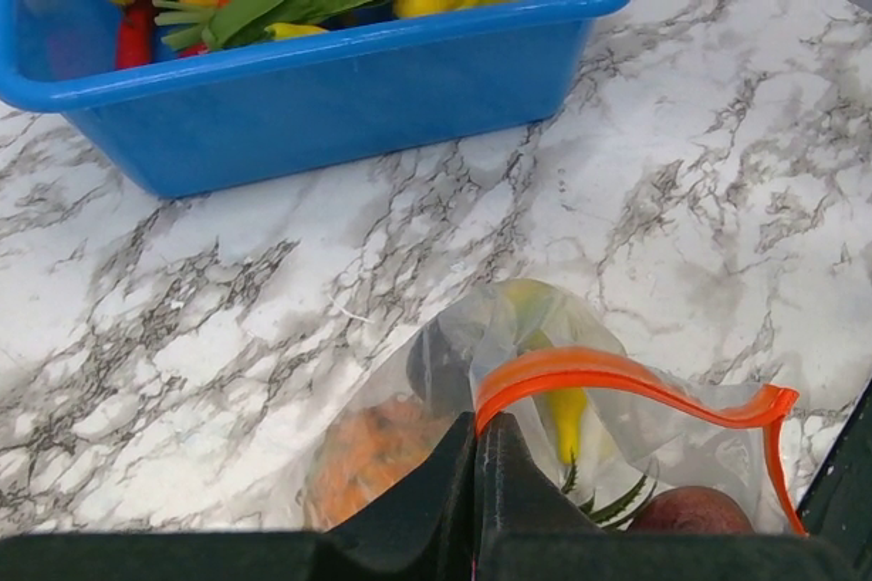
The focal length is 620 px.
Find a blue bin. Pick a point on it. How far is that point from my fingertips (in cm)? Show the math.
Where the fingertips would meet: pixel (482, 425), depth ~ 14.9 cm
Blue bin: pixel (233, 117), depth ~ 38.6 cm
Ahead = object depth - fingertip depth = 38.6 - 14.9 = 23.7 cm
Right of the fingertips ~ -16.9 cm
Down from the fingertips ~ -16.5 cm
Distance = sqrt(ahead**2 + right**2 + down**2) = sqrt(23.7**2 + (-16.9)**2 + (-16.5)**2) = 33.5 cm
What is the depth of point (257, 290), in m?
0.42
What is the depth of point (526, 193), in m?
0.47
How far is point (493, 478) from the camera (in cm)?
10.1
